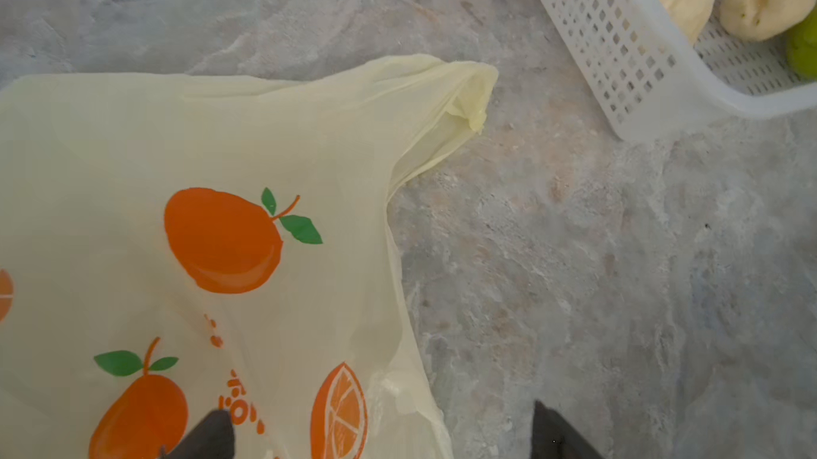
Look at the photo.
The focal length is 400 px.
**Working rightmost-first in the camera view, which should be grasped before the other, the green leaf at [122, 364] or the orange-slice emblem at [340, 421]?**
the orange-slice emblem

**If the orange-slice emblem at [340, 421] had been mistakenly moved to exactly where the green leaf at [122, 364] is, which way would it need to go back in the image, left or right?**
right

